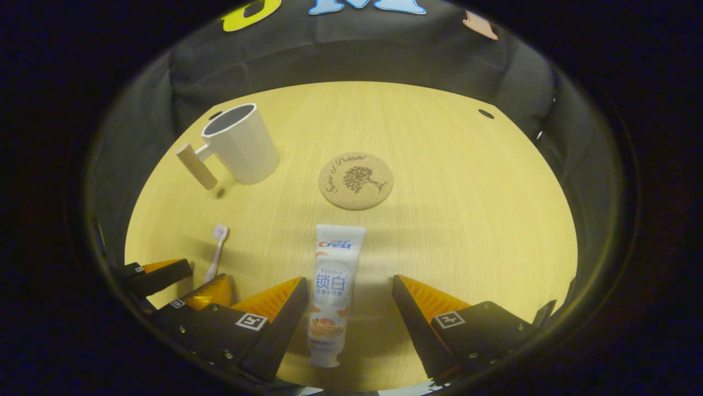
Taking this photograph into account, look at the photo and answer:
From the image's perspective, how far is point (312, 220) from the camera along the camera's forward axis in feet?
0.631

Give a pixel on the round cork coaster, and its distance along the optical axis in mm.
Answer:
(356,180), 213 mm

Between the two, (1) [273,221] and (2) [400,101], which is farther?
(2) [400,101]

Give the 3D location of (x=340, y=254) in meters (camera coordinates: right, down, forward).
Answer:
(-0.010, 0.053, 0.152)

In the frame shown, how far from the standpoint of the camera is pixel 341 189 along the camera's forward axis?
0.684 feet

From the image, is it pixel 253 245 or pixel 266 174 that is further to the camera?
pixel 266 174

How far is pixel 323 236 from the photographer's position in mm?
167

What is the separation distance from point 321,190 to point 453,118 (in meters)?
0.345

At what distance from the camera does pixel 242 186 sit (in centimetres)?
22.0

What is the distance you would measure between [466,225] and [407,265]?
9.4cm

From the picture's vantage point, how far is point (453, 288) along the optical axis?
0.144 m

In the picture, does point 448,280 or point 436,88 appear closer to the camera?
point 448,280

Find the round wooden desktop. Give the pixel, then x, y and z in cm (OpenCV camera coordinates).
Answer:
(467, 209), at (14.8, 1.0, 19.2)

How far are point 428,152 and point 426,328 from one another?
25.5 cm

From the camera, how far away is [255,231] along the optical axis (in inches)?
7.28

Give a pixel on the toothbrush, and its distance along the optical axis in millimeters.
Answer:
(216, 252), 166 millimeters

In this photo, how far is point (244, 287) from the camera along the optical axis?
5.86 inches

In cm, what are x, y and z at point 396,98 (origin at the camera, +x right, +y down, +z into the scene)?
(11.1, -28.8, 35.5)

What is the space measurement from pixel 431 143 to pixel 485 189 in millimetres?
121

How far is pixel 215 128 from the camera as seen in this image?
15.6cm

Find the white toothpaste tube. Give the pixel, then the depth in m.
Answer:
(332, 286), 0.135 m
